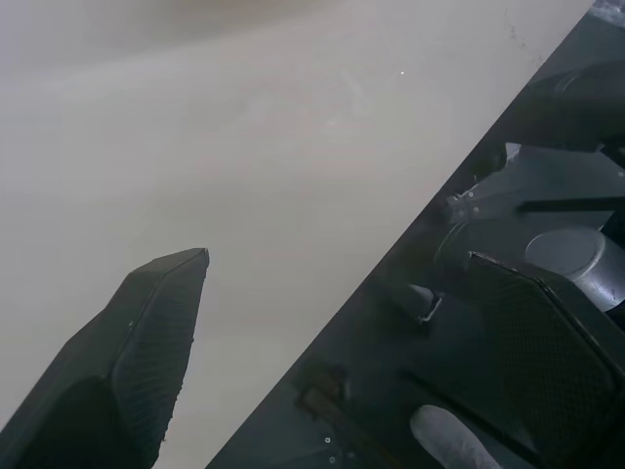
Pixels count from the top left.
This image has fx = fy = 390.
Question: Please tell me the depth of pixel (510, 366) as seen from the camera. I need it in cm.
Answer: 7.8cm

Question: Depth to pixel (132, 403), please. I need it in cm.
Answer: 6.2cm

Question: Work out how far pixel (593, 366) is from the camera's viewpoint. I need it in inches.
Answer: 2.4in

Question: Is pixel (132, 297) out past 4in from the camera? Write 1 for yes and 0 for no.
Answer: 0

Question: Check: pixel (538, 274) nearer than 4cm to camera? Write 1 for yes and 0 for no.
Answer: 0

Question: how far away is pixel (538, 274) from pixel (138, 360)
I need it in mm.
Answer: 79mm

